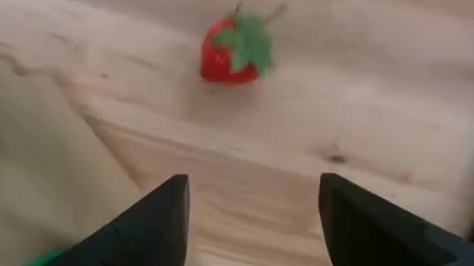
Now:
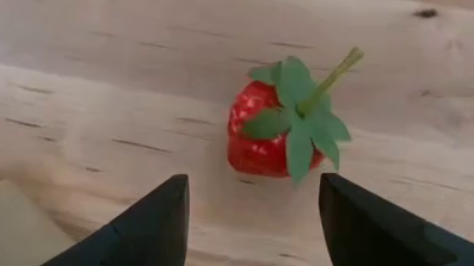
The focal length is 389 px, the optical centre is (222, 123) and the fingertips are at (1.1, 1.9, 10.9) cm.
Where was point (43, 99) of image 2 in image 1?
[74, 21]
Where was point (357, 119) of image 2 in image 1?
[285, 57]
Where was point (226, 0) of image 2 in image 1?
out of view
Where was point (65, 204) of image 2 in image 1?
[83, 99]
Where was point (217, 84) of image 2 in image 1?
[196, 22]
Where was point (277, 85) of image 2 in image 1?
[235, 18]
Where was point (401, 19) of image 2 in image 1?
out of view
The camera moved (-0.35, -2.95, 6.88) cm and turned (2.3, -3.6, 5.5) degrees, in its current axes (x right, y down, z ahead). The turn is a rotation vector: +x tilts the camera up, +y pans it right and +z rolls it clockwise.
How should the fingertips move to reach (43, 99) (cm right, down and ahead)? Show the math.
Match in image 1: (74, 21)
Lens distortion: small
Corrected for the turn = (74, 21) rotated by (-2.3, 3.6, -5.5) degrees = (94, 53)
Shift in x = 94 − 43 = 51 px
Pixels from centre = 94 − 222 = -128 px
Depth = (focal length × move right − pixels from centre × move ahead) / shift = (389 × (-0.35) − (-128) × 6.88) / 51 = (-136.15 − (-880.64)) / 51 = 744.49 / 51 = 14.6 cm
Right of the camera = (x − centre x) × depth / focal length = (43 − 222) × 14.6 / 389 = -6.7 cm
Down from the camera = (y − centre y) × depth / focal length = (99 − 123) × 14.6 / 389 = -0.9 cm
From the fingertips = (right, down, depth) − fingertips = (-6.7, -0.9, 14.6) − (1.1, 1.9, 10.9) = (-7.8, -2.8, 3.7) cm
Between the fingers? no
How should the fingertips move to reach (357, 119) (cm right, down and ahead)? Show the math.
Match in image 1: (285, 57)
Lens distortion: small
Corrected for the turn = (285, 57) rotated by (-2.3, 3.6, -5.5) degrees = (304, 65)
Shift in y = 65 − 119 = -54 px
Pixels from centre = 65 − 123 = -58 px
Depth = (focal length × move down − pixels from centre × move ahead) / shift = (389 × (-2.95) − (-58) × 6.88) / (-54) = (-1147.55 − (-399.04)) / (-54) = -748.51 / (-54) = 13.9 cm
Right of the camera = (x − centre x) × depth / focal length = (357 − 222) × 13.9 / 389 = 4.8 cm
Down from the camera = (y − centre y) × depth / focal length = (119 − 123) × 13.9 / 389 = -0.1 cm
From the fingertips = (right, down, depth) − fingertips = (4.8, -0.1, 13.9) − (1.1, 1.9, 10.9) = (3.7, -2.0, 3.0) cm
Between the fingers? no
